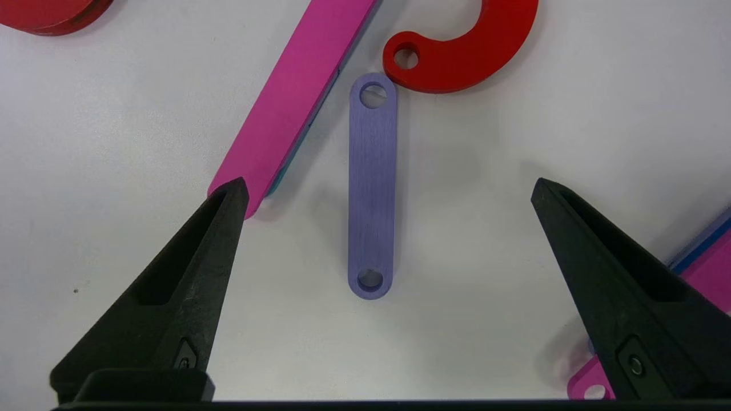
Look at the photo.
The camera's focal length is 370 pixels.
How broad is the purple strip at (370, 188) (cm)?
=> approx. 1.9 centimeters
Quick one: depth of the purple strip at (370, 188) (cm)?
=> approx. 14.6 centimeters
Along whichever side is longest, how long is the purple strip at (370, 188) (cm)?
=> approx. 8.9 centimeters
Estimate depth: the pink strip at (297, 97). Answer in cm.
=> approx. 13.7 centimeters
